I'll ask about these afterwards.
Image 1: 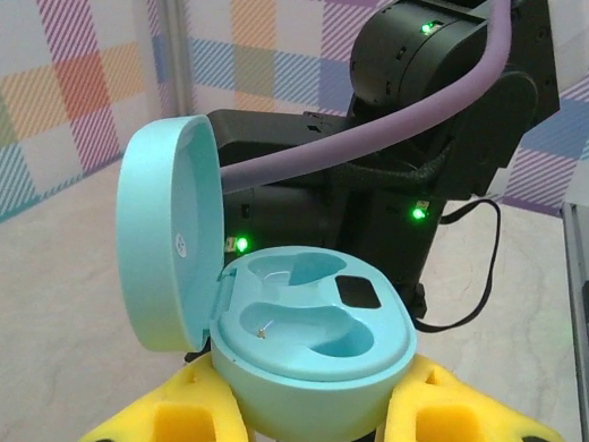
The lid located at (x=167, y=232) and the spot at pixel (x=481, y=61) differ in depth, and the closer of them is the lid located at (x=167, y=232).
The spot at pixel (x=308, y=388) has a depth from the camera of 6.8 cm.
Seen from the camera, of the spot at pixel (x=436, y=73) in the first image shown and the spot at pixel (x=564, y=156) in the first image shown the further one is the spot at pixel (x=564, y=156) in the first image shown.
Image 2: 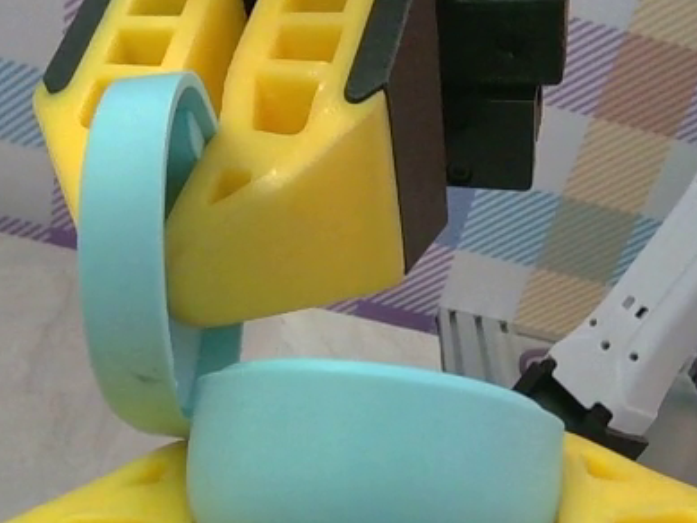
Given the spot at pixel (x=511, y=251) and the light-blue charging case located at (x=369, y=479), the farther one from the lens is the spot at pixel (x=511, y=251).
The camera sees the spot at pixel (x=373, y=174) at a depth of 9.9 cm.
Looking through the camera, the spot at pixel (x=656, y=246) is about 42.3 cm away.
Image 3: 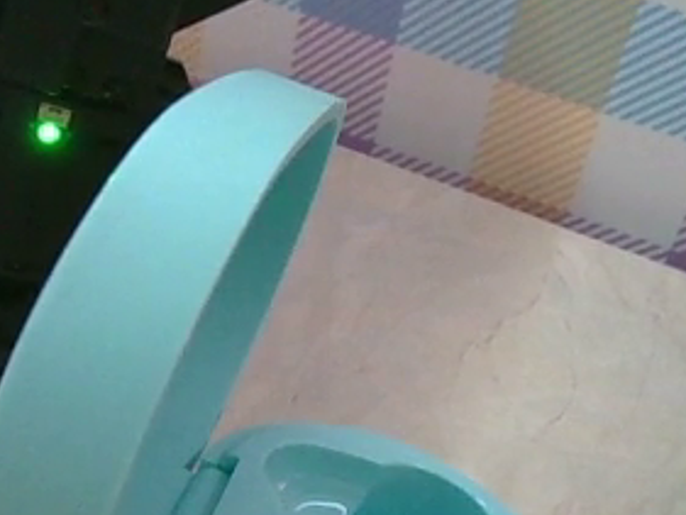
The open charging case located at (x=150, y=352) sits 5.9 cm from the camera.
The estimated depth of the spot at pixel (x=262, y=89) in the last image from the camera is 7.8 cm.
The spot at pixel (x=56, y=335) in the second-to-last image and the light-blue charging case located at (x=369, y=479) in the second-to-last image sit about 60.6 cm from each other.
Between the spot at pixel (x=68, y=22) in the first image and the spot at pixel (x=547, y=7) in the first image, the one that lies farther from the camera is the spot at pixel (x=68, y=22) in the first image.
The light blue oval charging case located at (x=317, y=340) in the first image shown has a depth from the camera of 8.2 cm.
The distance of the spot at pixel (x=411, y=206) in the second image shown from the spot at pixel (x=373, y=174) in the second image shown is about 1.5 cm.
